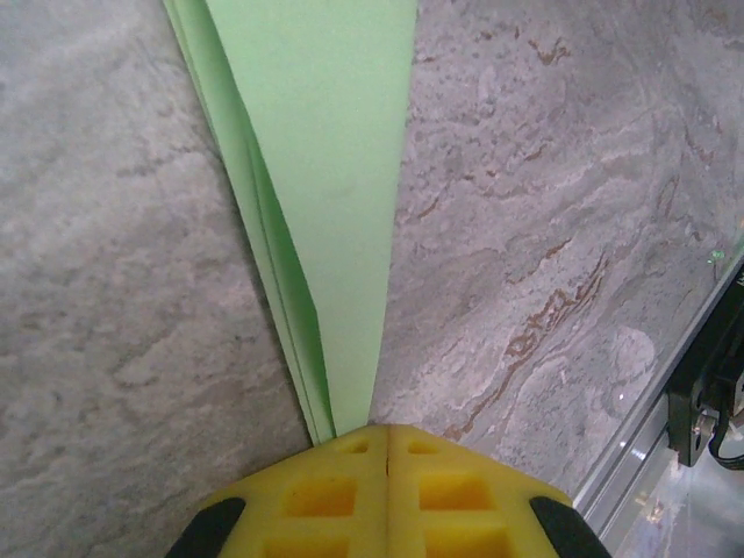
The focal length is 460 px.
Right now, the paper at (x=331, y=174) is 0.06m from the gripper tips.
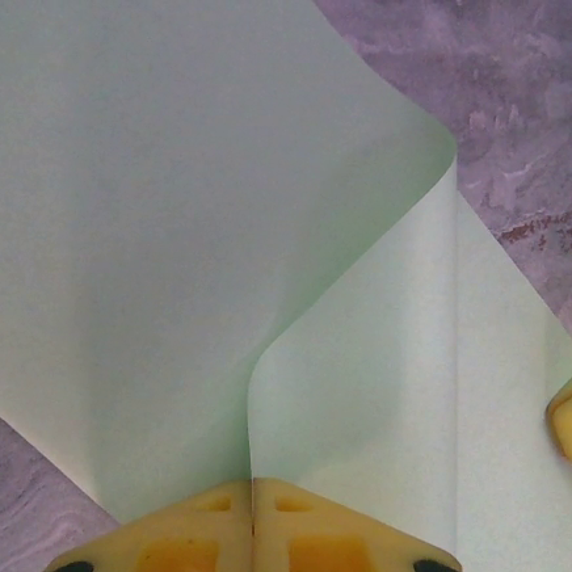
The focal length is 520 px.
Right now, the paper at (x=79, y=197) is 0.06m from the gripper tips.
